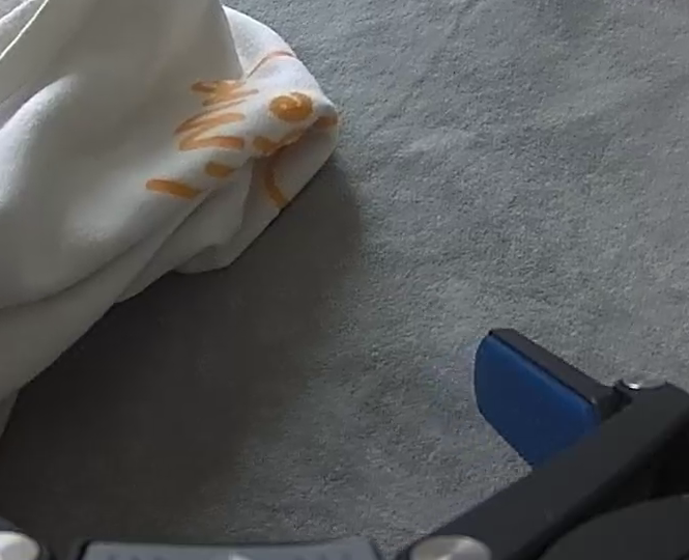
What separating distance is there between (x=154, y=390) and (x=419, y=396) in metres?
0.072

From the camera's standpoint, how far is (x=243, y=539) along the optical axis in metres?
0.183

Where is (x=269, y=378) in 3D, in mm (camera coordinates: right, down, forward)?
(-19, 26, 202)

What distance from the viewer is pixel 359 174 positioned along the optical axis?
226 millimetres

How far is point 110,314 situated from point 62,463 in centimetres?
4.7

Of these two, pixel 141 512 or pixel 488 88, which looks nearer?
pixel 141 512

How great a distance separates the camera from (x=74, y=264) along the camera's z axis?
0.177m

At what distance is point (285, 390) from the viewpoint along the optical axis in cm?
20.0

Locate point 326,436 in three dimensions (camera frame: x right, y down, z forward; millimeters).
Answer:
(-4, 39, 192)

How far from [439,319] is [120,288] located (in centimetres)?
8.2

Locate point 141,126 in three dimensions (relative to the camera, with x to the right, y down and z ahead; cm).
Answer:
(-5.4, -4.1, 19.9)

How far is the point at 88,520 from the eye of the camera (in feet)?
0.633

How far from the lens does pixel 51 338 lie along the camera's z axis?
0.588 feet

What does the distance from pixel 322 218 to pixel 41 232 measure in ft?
0.268

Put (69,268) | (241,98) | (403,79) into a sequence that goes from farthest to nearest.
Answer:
(403,79), (241,98), (69,268)

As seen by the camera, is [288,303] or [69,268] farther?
[288,303]

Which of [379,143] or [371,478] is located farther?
[379,143]

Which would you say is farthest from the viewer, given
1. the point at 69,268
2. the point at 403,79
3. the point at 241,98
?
the point at 403,79

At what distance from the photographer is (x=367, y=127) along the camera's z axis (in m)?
0.232

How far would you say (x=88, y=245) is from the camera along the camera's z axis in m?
0.178

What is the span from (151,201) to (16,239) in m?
0.036

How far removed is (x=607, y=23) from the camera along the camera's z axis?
0.229 metres

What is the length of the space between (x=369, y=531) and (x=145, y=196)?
99 mm
